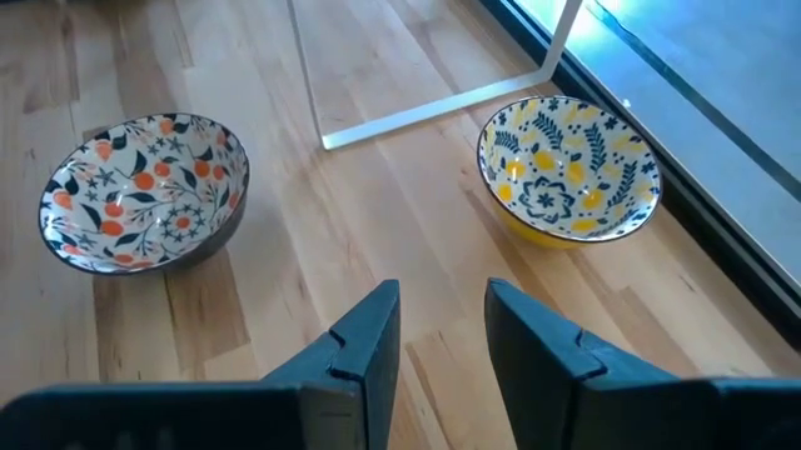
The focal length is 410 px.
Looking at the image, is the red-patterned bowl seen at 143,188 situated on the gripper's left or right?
Pretty sure it's left.
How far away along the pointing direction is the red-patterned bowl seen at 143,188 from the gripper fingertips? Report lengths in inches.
Around 7.2 in to go.
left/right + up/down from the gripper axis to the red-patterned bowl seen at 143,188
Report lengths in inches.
You'd move 7.9 in to the left and 0.8 in down.
